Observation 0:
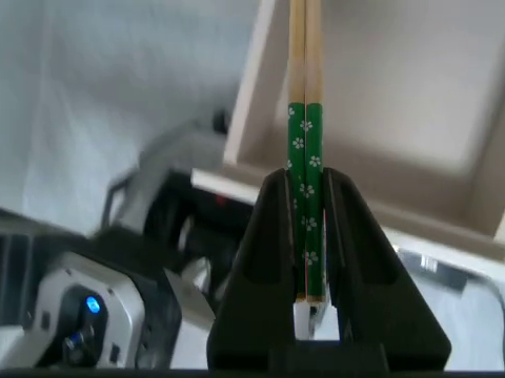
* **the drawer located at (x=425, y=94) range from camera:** 50.5 centimeters
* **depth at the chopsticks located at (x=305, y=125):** 14.0 centimeters
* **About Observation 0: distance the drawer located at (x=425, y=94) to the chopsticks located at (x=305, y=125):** 45.3 centimeters
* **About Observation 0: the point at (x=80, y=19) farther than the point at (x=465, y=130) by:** 58.7 centimeters
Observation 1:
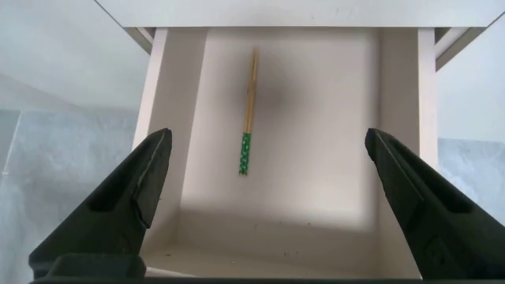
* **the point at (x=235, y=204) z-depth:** 45.5 centimeters
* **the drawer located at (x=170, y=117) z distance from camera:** 39.5 centimeters
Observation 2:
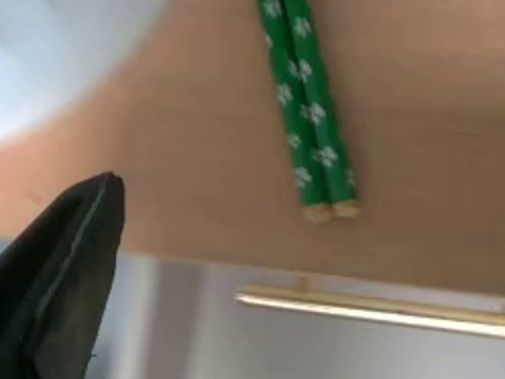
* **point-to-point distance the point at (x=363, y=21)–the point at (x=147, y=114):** 6.9 centimeters
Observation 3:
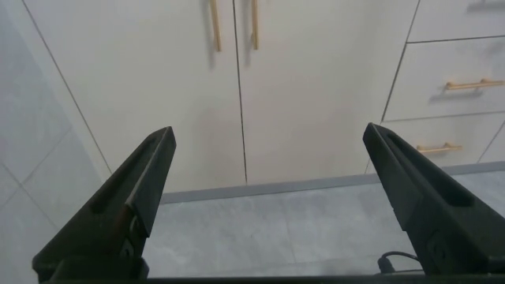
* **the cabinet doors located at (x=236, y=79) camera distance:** 60.9 centimeters
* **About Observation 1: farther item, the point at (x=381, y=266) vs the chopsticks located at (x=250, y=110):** the chopsticks located at (x=250, y=110)
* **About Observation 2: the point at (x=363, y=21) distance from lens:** 19.5 centimeters
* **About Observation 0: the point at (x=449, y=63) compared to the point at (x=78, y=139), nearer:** the point at (x=449, y=63)
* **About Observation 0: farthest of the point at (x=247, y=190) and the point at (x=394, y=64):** the point at (x=394, y=64)
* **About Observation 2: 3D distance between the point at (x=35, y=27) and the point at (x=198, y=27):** 5.0 centimeters
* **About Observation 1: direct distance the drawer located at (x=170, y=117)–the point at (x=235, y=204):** 18.5 centimeters
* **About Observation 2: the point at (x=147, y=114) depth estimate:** 20.0 centimeters
